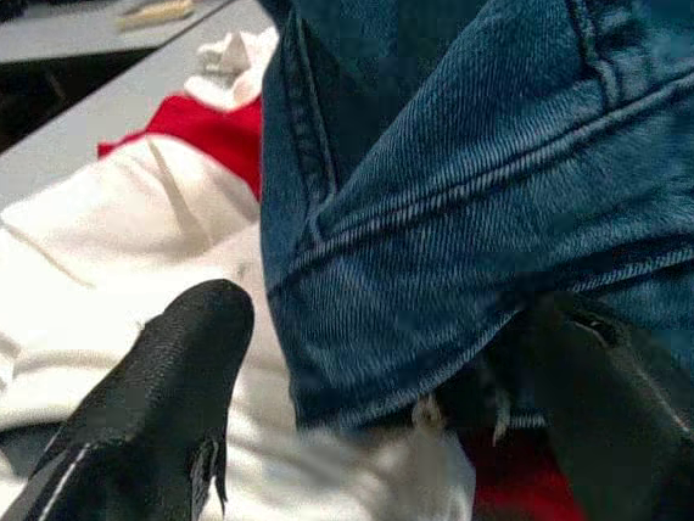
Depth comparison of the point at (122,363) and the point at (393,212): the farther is the point at (393,212).
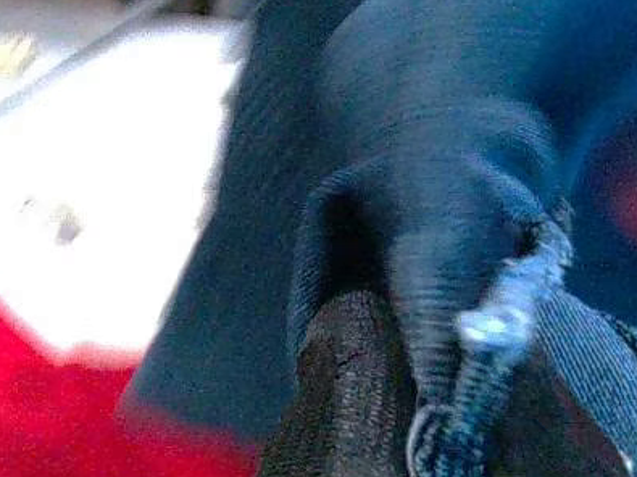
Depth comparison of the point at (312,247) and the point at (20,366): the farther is the point at (20,366).
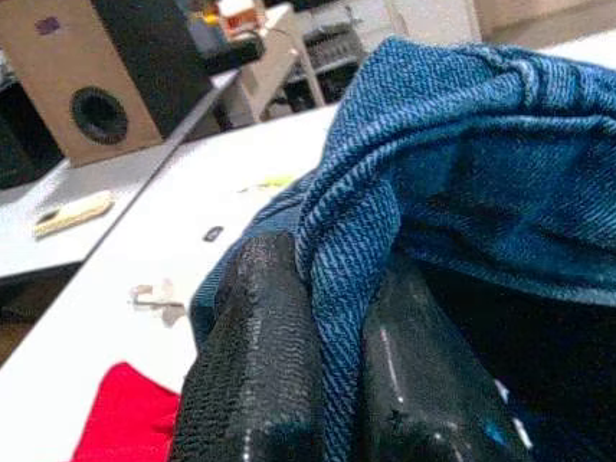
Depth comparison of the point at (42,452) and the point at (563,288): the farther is the point at (42,452).
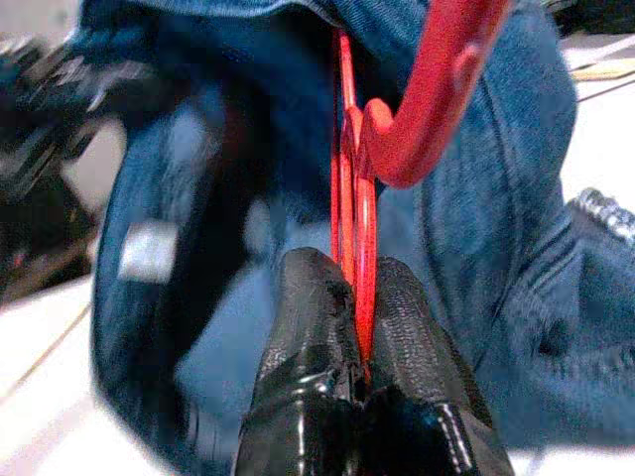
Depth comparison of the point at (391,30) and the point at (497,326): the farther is the point at (497,326).
